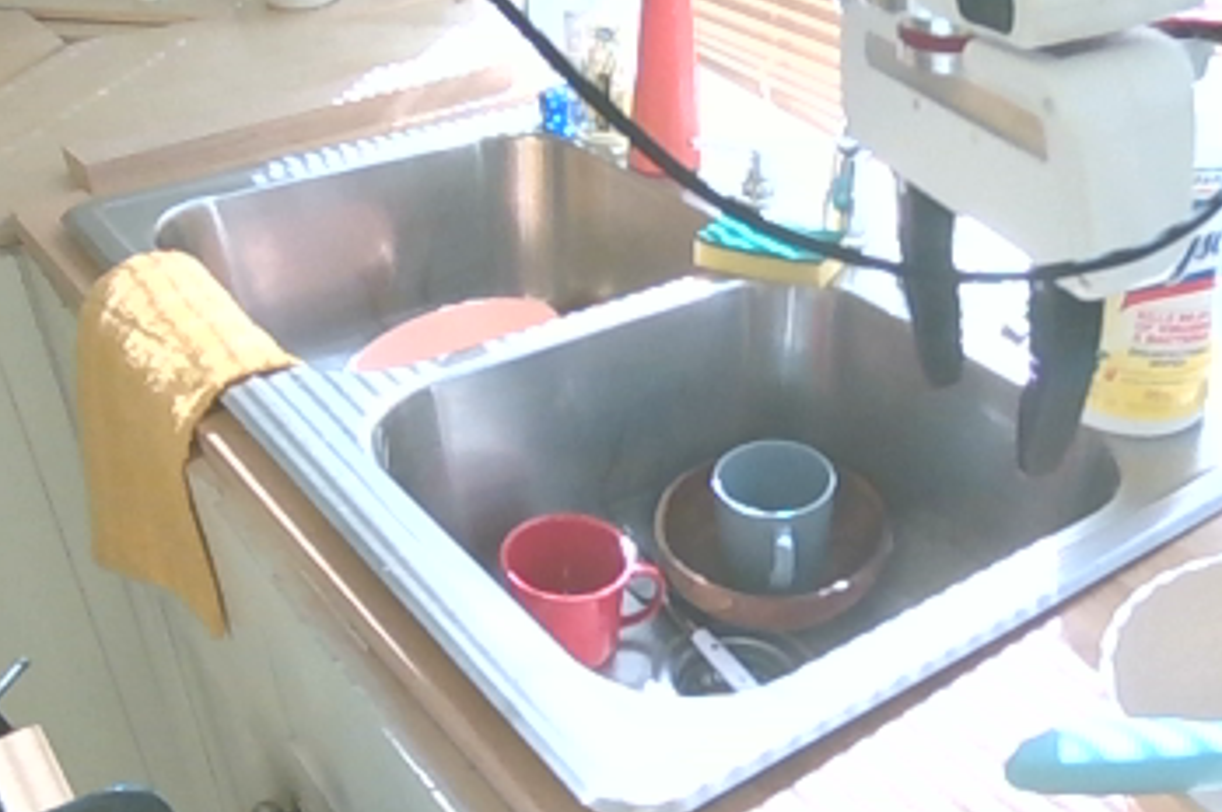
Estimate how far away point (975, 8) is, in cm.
42.4
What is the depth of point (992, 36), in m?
0.431
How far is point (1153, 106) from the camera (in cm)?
41.3
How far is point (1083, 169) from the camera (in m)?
0.415
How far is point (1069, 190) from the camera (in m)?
0.422
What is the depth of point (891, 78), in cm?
53.3
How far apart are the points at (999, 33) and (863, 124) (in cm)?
15.9
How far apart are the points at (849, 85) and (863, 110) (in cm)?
1.5
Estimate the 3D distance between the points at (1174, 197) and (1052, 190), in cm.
3.8
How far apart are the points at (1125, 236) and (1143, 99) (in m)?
0.041
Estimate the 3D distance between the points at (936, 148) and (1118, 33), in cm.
10.5
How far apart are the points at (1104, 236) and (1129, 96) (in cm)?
4.2
